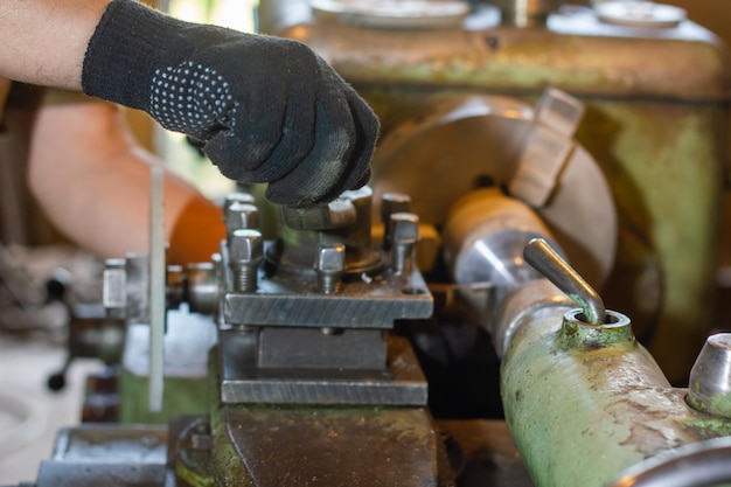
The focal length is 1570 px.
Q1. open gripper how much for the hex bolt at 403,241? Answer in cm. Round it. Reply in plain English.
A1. From the image, the width of the hex bolt at 403,241 is estimated at 2 cm.

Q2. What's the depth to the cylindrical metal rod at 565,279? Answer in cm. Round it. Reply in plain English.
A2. The z-distance from the camera to the cylindrical metal rod at 565,279 is 91 cm.

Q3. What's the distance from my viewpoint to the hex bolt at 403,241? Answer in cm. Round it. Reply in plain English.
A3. Judging by eye, the hex bolt at 403,241 is 106 cm from the camera.

